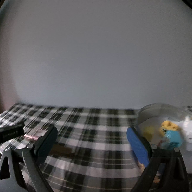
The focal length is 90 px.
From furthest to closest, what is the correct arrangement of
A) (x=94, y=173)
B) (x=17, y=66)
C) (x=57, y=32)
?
(x=17, y=66) → (x=57, y=32) → (x=94, y=173)

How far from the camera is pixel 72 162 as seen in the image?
13.6 centimetres

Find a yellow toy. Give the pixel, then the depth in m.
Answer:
(168, 126), 0.157 m

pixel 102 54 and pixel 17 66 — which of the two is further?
pixel 17 66

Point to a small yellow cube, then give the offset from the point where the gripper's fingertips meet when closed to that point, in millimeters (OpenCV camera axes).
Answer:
(148, 132), offset (121, 33, 37)

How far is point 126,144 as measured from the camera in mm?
181

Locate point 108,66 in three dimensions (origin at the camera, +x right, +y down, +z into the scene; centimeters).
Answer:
(4.2, -10.1, 29.7)

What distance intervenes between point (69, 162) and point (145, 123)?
0.221 metres

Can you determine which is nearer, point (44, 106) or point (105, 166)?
point (105, 166)

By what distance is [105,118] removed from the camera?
0.284 m

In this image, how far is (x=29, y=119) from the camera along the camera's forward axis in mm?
264

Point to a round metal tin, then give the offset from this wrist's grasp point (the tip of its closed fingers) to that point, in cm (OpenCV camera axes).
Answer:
[149,109], offset (16.0, -0.8, 10.0)

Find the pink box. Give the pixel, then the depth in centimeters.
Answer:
[31,136], 18.8 centimeters

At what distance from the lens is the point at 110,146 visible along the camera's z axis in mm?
178

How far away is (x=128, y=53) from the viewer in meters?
0.272

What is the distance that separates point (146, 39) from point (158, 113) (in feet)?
0.847

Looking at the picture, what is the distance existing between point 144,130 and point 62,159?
0.608 ft

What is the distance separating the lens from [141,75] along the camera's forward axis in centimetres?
29.4

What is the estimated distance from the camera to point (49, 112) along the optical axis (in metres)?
0.314

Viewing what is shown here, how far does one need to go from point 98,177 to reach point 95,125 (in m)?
0.154

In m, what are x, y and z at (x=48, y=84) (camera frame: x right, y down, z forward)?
(-0.196, -0.050, 0.341)

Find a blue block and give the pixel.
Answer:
(174, 138)
